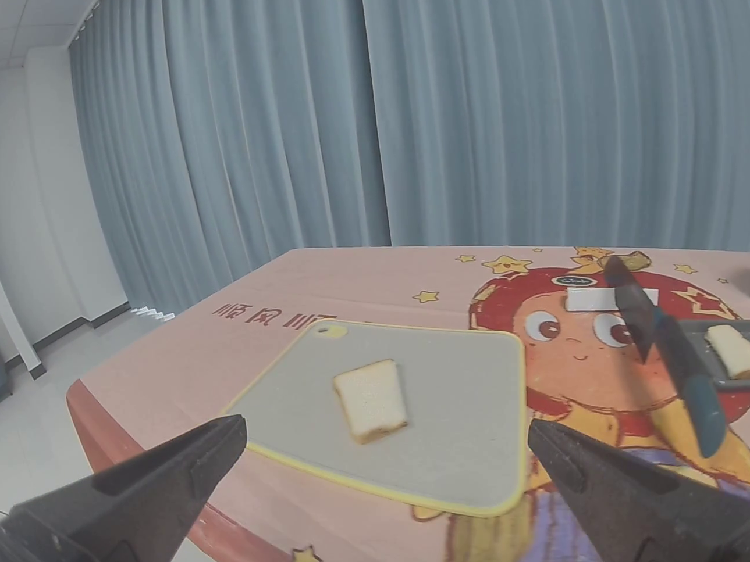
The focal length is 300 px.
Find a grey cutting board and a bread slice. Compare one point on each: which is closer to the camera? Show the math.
Grey cutting board: at (457, 458), depth ≈ 18.6 cm
Bread slice: at (372, 400), depth ≈ 24.2 cm
Depths: 18.6 < 24.2
Closer: grey cutting board
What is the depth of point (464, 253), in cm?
57.1
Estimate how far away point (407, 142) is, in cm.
103.9
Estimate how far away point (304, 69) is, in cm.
103.0
